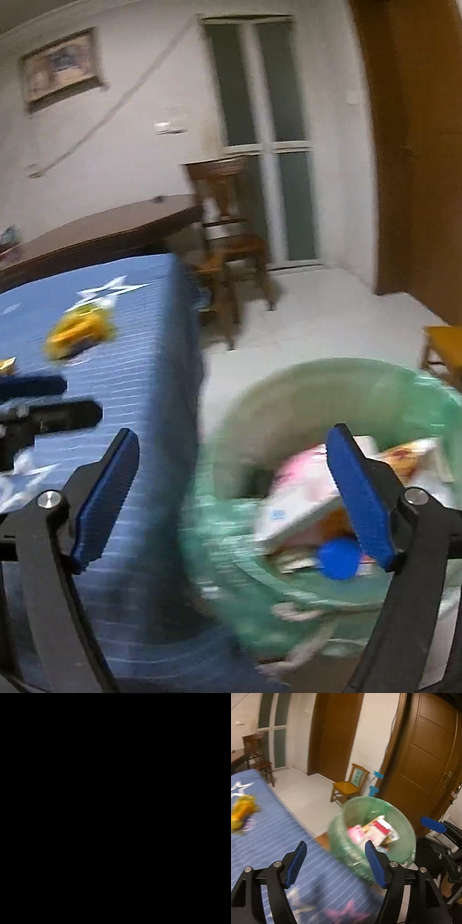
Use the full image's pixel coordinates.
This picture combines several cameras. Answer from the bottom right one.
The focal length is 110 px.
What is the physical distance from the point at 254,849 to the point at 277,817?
0.303 feet

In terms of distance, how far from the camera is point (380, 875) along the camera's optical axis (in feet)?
0.223

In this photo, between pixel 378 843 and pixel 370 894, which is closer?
pixel 370 894

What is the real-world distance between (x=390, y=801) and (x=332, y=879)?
140.4cm

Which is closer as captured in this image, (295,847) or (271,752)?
(295,847)

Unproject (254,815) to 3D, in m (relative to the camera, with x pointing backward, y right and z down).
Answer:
(-0.194, -0.221, 0.014)

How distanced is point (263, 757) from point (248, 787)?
168.5 cm

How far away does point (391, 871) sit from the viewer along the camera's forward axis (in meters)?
0.065

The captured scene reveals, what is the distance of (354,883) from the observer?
0.152 metres

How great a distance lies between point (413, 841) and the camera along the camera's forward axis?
0.852ft

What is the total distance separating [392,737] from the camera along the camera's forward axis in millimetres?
860

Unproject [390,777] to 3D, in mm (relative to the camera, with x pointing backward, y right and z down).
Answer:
(-1257, 559, -392)

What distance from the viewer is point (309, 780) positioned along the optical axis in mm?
1783

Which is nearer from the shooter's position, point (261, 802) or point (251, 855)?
point (251, 855)

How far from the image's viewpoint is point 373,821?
386 millimetres

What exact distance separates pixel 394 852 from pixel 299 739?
7.382 ft

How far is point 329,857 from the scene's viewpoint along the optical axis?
0.179 meters

